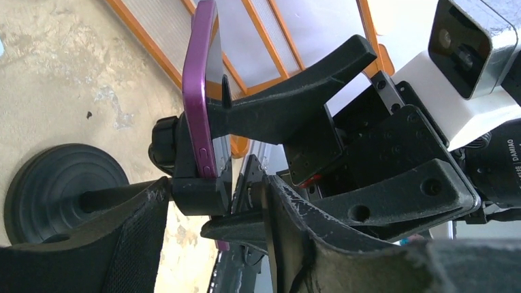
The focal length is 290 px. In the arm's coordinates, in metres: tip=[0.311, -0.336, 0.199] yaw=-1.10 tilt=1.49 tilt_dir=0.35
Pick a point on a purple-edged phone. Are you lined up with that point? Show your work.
Purple-edged phone: pixel (209, 155)
Where the gripper would land, going straight down: (32, 231)
Error right in the image: about -0.025 m, ignoring height (the point only appears right of the landing spot because of the viewpoint)
Error up in the image: about 0.000 m
Image right, in the arm's axes = (cos(yaw), sin(yaw)) = (cos(-1.10), sin(-1.10)) = (0.454, -0.891)
Image up, in the arm's axes = (-sin(yaw), cos(yaw)) = (0.891, 0.454)
Move = error right * image right + error up * image up = -0.025 * (0.454, -0.891) + 0.000 * (0.891, 0.454) = (-0.011, 0.022) m
New position = tip + move = (0.311, -0.336) + (-0.011, 0.022) = (0.300, -0.314) m
Distance to move = sqrt((-0.011)^2 + 0.022^2) = 0.025 m
Lined up (within 0.02 m)? 0.025 >= 0.02, so no
